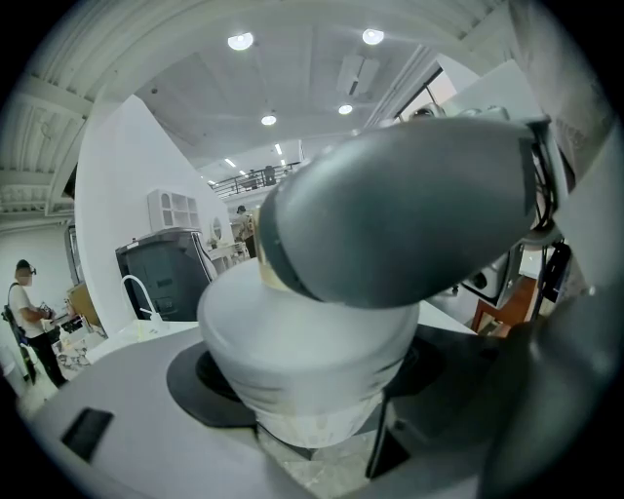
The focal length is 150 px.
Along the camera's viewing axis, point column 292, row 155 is 581.9 centimeters out.
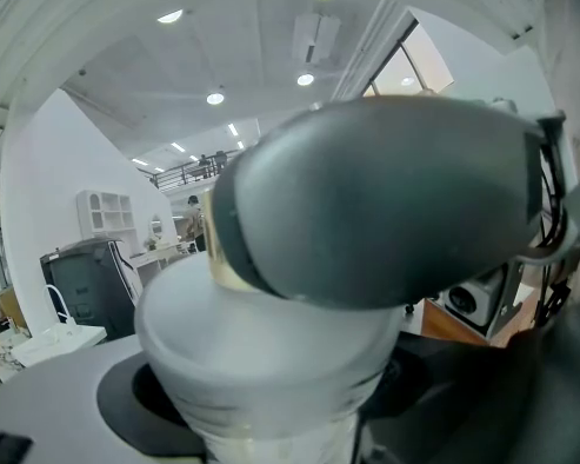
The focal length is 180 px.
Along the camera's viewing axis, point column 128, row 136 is 410.9 centimeters out.
